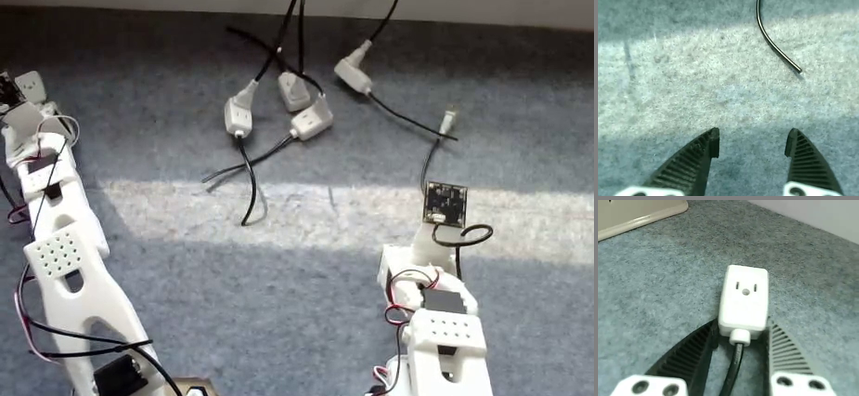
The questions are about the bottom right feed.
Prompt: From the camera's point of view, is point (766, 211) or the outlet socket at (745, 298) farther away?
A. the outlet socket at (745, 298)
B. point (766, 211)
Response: B.

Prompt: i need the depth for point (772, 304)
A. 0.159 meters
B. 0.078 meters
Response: A.

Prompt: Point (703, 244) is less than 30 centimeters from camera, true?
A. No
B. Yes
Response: B.

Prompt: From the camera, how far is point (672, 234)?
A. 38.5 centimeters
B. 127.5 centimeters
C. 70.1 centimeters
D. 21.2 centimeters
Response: D.

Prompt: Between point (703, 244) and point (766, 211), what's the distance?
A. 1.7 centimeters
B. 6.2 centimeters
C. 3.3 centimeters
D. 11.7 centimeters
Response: D.

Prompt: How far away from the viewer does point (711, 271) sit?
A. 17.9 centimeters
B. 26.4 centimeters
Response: A.

